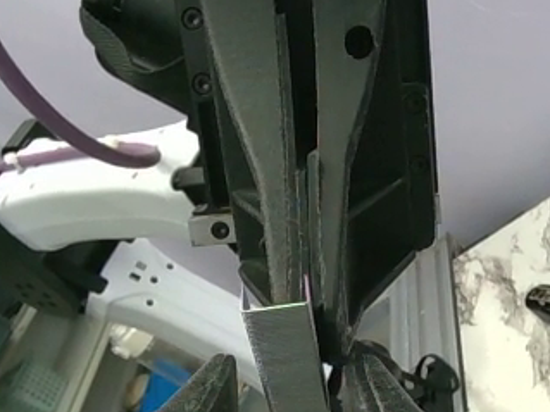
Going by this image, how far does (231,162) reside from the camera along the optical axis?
199 millimetres

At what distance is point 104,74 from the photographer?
72.5 centimetres

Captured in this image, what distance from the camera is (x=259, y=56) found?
171mm

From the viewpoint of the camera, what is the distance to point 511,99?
2.283 feet

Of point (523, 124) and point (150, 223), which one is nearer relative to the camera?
point (150, 223)

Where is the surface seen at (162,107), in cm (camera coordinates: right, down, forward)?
(-11.7, -10.1, 73.7)

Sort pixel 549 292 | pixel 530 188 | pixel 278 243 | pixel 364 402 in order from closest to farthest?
pixel 364 402, pixel 278 243, pixel 549 292, pixel 530 188

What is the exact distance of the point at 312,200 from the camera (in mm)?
148

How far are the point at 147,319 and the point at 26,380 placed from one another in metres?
2.040

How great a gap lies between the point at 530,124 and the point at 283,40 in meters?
0.599

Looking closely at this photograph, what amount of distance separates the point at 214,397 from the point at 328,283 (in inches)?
1.44

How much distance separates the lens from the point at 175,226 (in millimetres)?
389

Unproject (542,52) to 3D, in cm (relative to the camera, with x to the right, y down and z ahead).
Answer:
(26.1, -14.9, 66.2)

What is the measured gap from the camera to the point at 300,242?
142mm

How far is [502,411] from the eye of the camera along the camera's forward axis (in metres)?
0.564

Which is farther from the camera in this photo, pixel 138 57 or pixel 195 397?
pixel 138 57

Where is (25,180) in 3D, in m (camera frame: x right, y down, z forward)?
(-0.157, -0.015, 0.442)

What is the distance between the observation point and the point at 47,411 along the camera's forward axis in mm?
2310

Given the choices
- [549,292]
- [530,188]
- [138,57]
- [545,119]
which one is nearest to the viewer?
[138,57]

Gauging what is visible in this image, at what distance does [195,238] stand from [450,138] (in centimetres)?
56.2

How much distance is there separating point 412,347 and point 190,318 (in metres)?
0.311

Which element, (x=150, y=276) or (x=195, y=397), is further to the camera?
(x=150, y=276)

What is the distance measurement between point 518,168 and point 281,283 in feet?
2.173
